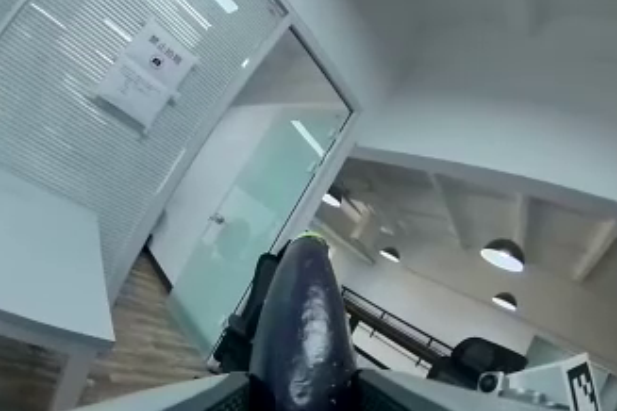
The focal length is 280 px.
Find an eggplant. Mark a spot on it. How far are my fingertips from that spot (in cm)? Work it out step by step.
Where the fingertips would meet: at (331, 365), depth: about 11.0 cm
Eggplant: at (302, 404), depth: about 9.1 cm
Forward = object depth - fingertip depth = 9.1 - 11.0 = -1.9 cm
Right of the fingertips: about -1.1 cm
Down from the fingertips: about 0.6 cm
Distance = sqrt(forward^2 + right^2 + down^2) = sqrt((-1.9)^2 + (-1.1)^2 + 0.6^2) = 2.3 cm
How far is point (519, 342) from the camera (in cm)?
527.1
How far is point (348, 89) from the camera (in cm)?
213.6
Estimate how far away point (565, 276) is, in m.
5.14
